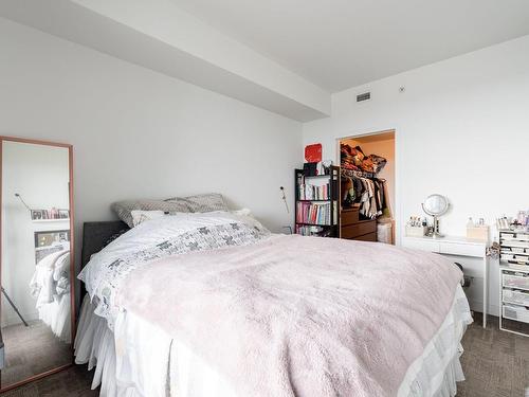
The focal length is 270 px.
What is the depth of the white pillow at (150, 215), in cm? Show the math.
Endpoints: (132, 223), (165, 211)
True size ≈ 25.3 cm
Apparent size = sqrt((165 - 132)^2 + (223 - 211)^2) = 35 px
Depth = focal length * true size / apparent size = 270 * 25.3 / 35 = 195.2 cm
